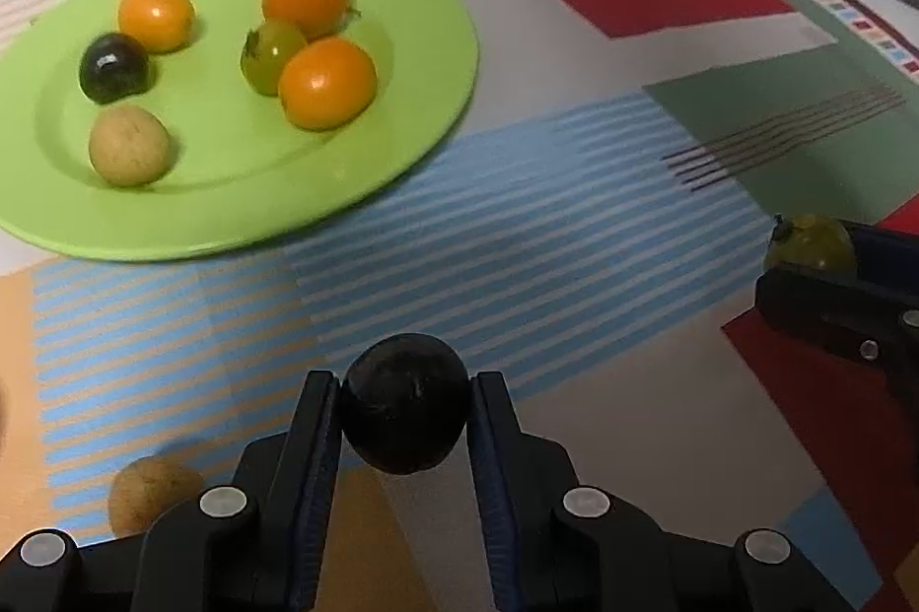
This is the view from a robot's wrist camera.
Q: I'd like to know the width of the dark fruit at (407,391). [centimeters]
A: 2.5cm
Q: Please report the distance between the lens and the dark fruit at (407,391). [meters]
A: 0.104m
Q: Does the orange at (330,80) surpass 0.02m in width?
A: Yep
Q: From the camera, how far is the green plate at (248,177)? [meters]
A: 0.191m
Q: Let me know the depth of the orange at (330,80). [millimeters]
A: 198mm
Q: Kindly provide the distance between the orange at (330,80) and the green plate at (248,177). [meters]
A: 0.043m
